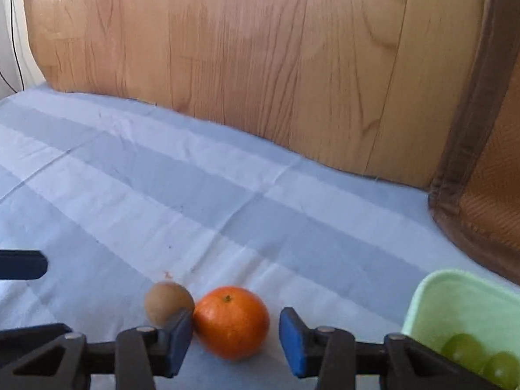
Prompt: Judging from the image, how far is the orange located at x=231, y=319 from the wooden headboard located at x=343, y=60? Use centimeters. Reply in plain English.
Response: As the crow flies, the orange located at x=231, y=319 to the wooden headboard located at x=343, y=60 is 25.1 cm.

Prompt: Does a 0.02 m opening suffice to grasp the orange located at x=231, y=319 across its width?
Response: Nope.

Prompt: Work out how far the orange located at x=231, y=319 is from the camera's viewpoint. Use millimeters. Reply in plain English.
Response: Seen from the camera, the orange located at x=231, y=319 lies at a depth of 139 mm.

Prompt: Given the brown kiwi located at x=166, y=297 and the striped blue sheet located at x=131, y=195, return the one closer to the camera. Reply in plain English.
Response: In the comparison between the brown kiwi located at x=166, y=297 and the striped blue sheet located at x=131, y=195, the closer to the camera is the brown kiwi.

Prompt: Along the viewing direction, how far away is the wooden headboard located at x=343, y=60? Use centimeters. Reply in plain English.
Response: In camera coordinates, the wooden headboard located at x=343, y=60 has a depth of 25.6 cm.

